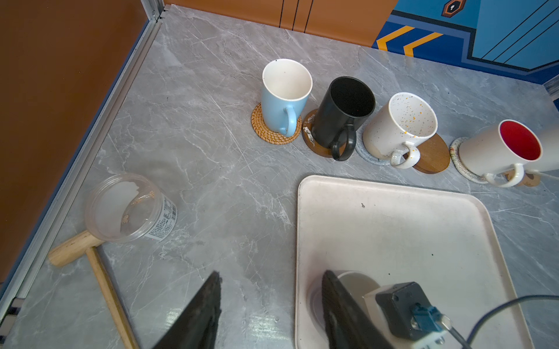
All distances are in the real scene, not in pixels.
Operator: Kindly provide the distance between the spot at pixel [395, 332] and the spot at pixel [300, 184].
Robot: 22.5 cm
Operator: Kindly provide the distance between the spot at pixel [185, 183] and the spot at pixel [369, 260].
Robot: 33.9 cm
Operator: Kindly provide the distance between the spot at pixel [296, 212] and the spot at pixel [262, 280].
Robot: 11.6 cm
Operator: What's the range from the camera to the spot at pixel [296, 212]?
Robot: 34.8 cm
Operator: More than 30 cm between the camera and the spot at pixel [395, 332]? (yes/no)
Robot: No
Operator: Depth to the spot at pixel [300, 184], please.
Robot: 35.4 cm
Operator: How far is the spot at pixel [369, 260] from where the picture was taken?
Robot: 33.1 cm
